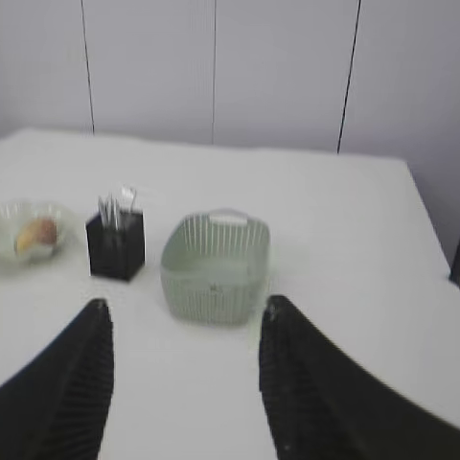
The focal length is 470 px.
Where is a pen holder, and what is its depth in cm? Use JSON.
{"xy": [115, 249], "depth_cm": 76.1}
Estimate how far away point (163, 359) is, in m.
0.631
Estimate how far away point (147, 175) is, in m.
1.210
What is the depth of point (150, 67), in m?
1.429
